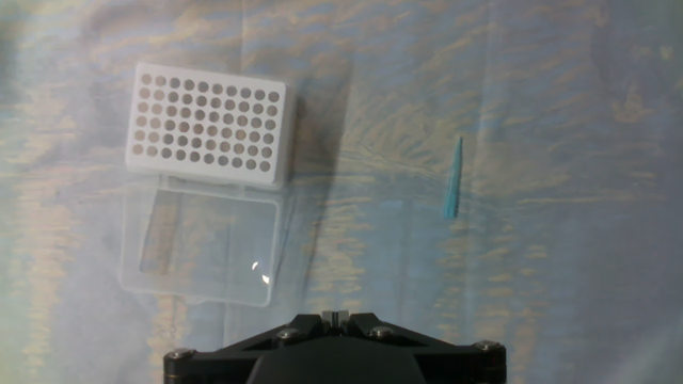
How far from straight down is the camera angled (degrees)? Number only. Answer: 2
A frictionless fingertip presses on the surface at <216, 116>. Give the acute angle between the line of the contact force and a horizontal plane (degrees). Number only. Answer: 88
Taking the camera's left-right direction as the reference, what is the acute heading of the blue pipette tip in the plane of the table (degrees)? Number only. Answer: 83
